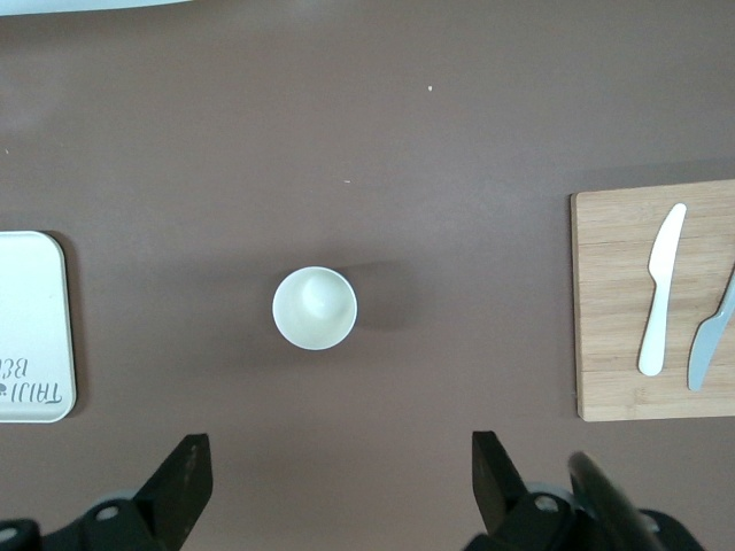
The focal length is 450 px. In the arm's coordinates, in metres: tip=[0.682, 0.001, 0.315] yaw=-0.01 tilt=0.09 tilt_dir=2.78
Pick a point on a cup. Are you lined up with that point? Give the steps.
Cup: pixel (315, 301)
Going straight down, the gripper lands at: (383, 308)
Offset right in the picture ≈ -0.074 m
Offset up in the picture ≈ 0.008 m
Picture right, in the arm's axes = (cos(yaw), sin(yaw)) = (cos(-0.01), sin(-0.01)) = (1.000, -0.010)
Picture up, in the arm's axes = (-sin(yaw), cos(yaw)) = (0.010, 1.000)
Move = offset right × picture right + offset up × picture up = -0.074 × (1.000, -0.010) + 0.008 × (0.010, 1.000) = (-0.074, 0.009) m
Target = tip + move = (0.682, 0.001) + (-0.074, 0.009) = (0.608, 0.010) m
Length of the move = √((-0.074)² + 0.009²) = 0.075 m
Lined up (within 0.02 m)? 0.075 ≥ 0.02, so no
